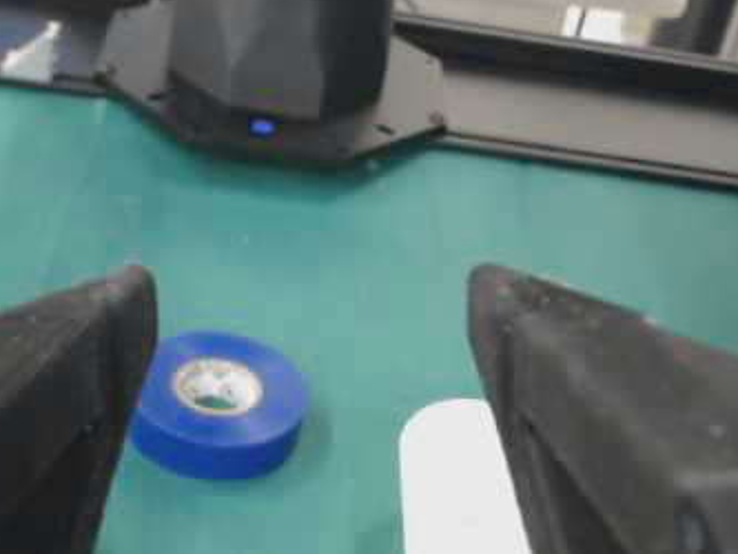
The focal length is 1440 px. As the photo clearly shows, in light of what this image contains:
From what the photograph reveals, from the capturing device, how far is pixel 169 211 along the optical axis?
2.470 feet

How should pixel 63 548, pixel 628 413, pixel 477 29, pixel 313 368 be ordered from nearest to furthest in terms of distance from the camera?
1. pixel 628 413
2. pixel 63 548
3. pixel 313 368
4. pixel 477 29

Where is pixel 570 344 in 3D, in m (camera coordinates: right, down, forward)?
(0.017, 0.006, 0.121)

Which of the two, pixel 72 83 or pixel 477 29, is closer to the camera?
pixel 72 83

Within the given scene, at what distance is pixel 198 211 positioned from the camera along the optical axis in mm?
758

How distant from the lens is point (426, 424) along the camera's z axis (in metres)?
0.555

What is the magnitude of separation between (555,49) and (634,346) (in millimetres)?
944

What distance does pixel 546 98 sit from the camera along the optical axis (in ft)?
3.251

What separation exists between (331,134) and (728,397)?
0.750m

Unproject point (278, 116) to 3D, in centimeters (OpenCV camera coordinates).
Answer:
(-5.4, -9.5, 85.3)

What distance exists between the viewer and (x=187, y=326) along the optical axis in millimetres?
664

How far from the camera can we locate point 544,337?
12.7 cm

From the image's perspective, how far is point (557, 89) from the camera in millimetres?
1010

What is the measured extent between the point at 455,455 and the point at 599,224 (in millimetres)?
304

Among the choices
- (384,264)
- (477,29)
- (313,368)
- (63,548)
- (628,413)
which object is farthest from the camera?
(477,29)

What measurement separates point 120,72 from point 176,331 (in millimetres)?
264

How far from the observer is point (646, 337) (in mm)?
121

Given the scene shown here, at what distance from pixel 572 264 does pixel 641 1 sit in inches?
37.97

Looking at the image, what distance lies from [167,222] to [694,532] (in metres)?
0.665

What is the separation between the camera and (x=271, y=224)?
0.760 meters

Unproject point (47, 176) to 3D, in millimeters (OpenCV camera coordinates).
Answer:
(-171, -54, 762)

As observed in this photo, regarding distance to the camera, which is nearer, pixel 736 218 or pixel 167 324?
pixel 167 324

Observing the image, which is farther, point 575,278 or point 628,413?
point 575,278
